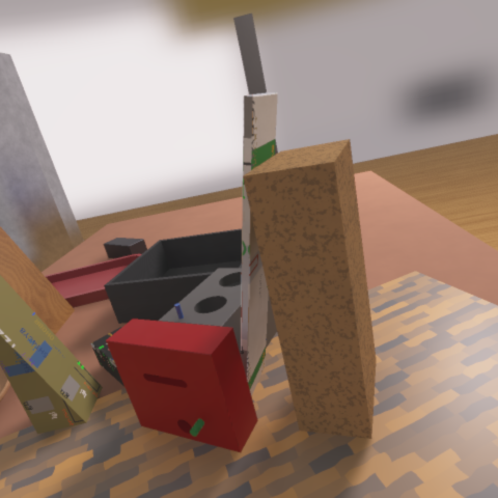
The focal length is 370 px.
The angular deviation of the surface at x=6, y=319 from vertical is 18 deg.
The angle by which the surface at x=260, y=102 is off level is 76 deg.
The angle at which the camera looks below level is 20 deg.
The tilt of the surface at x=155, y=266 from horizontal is 90 deg.
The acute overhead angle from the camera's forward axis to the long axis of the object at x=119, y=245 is 48 deg.
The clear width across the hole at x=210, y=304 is 3 cm.
